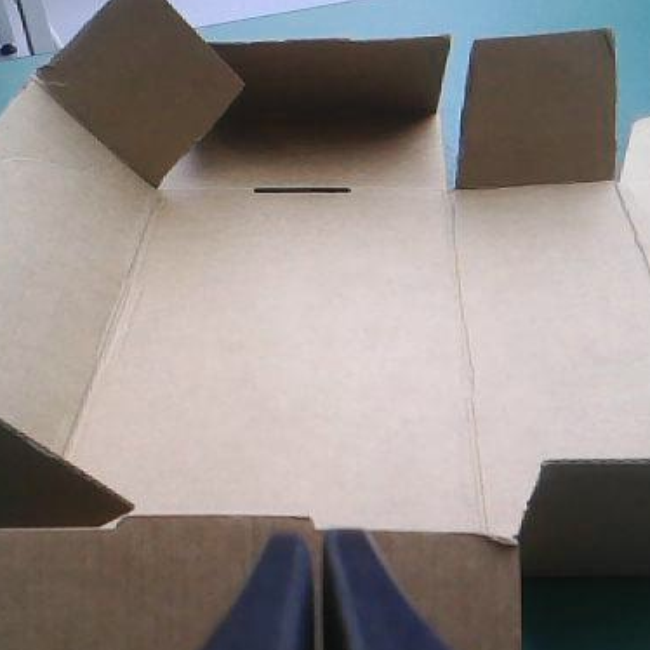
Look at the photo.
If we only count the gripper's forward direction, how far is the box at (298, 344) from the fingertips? 10.2 inches
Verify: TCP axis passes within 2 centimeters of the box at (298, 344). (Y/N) N
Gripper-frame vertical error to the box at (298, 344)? down 2.1 inches
